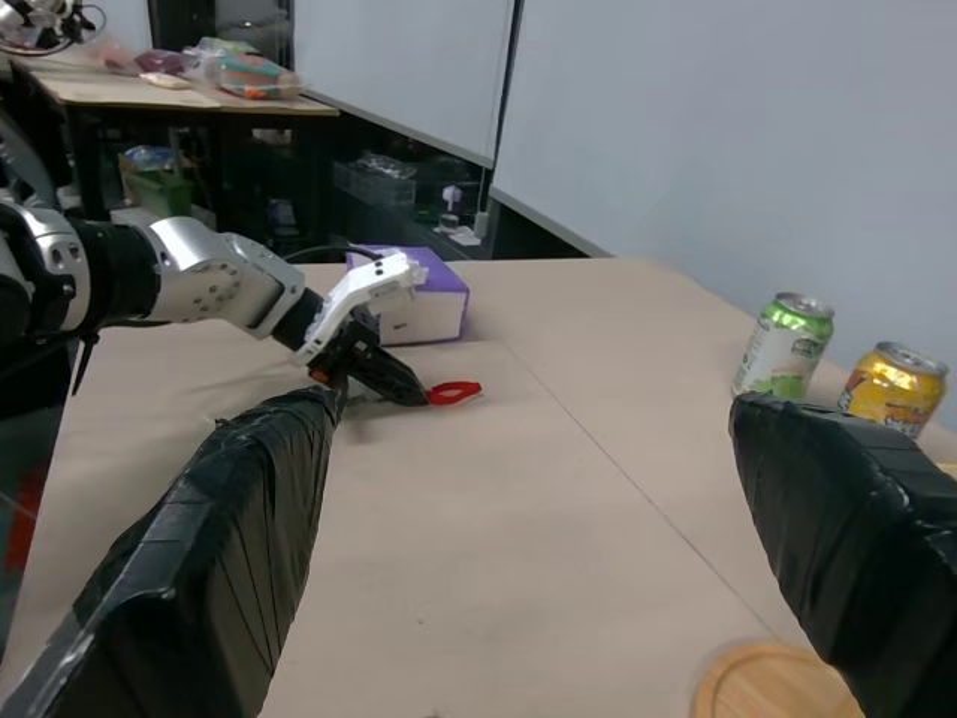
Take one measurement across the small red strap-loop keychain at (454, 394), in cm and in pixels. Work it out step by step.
Actual size ≈ 4.2 cm
Edges: (429, 394), (477, 394)
Apparent size = 477 - 429 = 48 px
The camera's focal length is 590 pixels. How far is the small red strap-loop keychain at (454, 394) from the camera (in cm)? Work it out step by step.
Depth = focal length · actual size / apparent size = 590 · 4.2 / 48 = 51.6 cm
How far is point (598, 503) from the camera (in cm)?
42.3
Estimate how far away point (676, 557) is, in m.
0.386
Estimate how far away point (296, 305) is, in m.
0.426
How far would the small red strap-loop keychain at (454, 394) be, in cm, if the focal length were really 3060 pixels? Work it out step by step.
Depth = focal length · actual size / apparent size = 3060 · 4.2 / 48 = 267.8 cm
